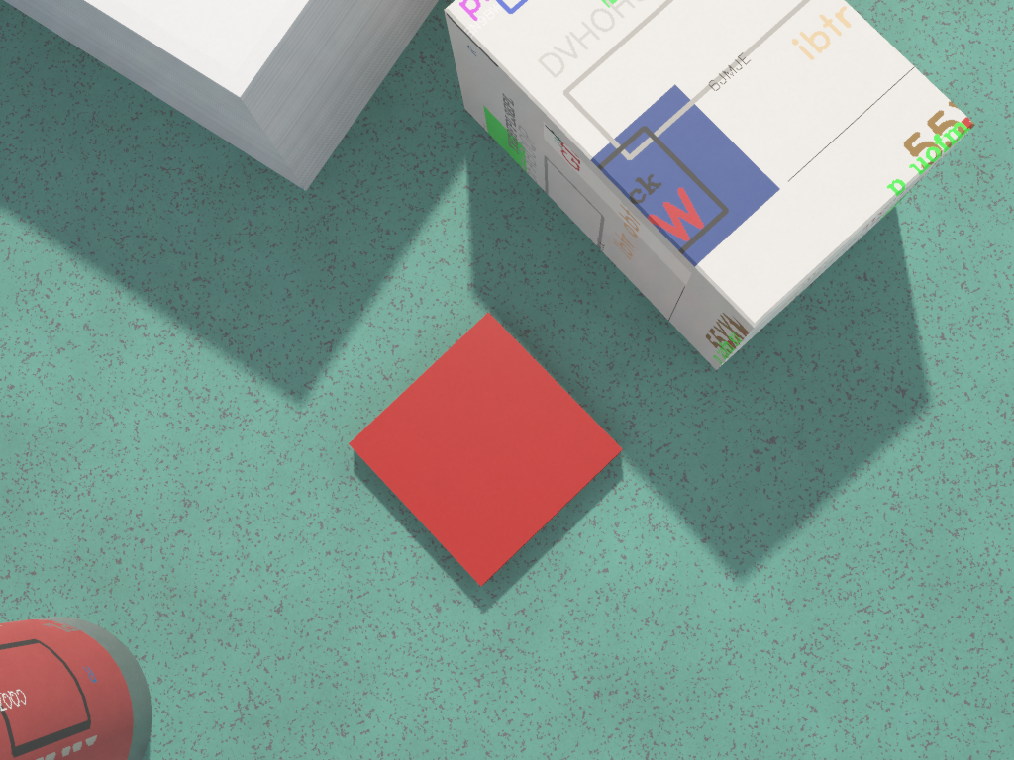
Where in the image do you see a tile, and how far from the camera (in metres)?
[485,448], 0.332 metres

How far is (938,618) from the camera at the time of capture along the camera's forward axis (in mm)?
327

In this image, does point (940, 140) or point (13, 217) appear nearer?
point (940, 140)

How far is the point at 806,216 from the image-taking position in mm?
278

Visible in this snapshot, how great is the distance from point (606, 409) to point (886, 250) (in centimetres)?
10.1

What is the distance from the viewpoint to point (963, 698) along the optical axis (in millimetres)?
323

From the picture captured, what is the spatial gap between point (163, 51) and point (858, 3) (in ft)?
0.72

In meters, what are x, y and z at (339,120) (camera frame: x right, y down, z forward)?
(-0.053, -0.082, 0.348)

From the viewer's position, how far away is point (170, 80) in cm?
32.1

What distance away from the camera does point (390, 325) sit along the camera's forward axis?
0.35 meters

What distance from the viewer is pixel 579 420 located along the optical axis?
33.2 centimetres

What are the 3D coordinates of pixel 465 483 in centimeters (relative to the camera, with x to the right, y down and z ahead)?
(-1.2, 3.1, 33.1)

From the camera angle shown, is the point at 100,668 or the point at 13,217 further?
the point at 13,217

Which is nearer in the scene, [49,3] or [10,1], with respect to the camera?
[49,3]

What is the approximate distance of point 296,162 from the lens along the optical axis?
1.107 ft

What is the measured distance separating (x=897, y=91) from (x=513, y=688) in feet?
0.65

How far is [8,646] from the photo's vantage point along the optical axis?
0.28 metres

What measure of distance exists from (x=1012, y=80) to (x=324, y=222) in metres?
0.23
